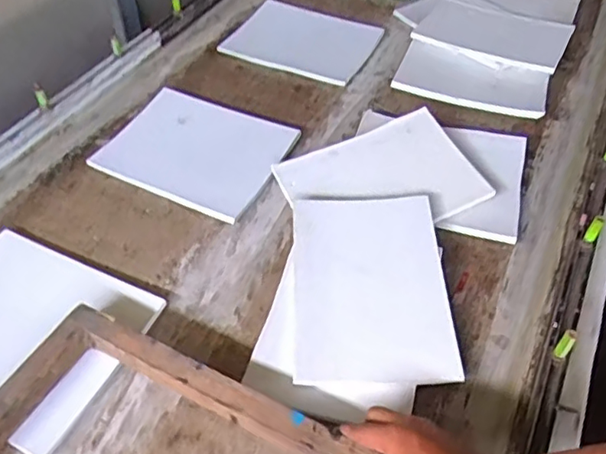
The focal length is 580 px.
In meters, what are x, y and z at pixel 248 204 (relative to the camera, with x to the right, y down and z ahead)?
(-0.079, -0.033, 0.841)

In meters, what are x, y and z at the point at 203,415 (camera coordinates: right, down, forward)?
(-0.110, 0.207, 0.639)

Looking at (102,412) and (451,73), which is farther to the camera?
(451,73)

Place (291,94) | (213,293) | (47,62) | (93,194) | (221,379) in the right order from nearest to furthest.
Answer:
(221,379), (213,293), (93,194), (291,94), (47,62)

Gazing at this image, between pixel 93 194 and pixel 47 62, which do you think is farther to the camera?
pixel 47 62

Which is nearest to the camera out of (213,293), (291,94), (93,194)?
(213,293)

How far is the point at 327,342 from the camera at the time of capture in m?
0.681

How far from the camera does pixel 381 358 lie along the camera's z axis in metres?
0.666

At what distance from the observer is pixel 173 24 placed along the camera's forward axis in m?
1.106

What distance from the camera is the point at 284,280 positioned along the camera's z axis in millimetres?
730

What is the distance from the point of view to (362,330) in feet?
2.260

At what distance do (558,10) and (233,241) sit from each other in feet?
2.528

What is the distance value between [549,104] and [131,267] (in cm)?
71.7

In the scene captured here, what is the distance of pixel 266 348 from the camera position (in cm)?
67.8

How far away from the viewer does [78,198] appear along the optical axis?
0.842 metres

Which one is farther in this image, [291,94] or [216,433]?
[291,94]

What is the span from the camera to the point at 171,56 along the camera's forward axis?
3.531ft

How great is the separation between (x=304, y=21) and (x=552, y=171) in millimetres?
569

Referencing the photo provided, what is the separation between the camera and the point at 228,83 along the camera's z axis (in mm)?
1053

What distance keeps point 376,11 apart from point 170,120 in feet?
1.561

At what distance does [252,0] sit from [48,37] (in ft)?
1.480

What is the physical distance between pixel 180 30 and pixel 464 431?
880 mm

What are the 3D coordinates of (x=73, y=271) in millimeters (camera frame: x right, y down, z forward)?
(-294, 57, 745)
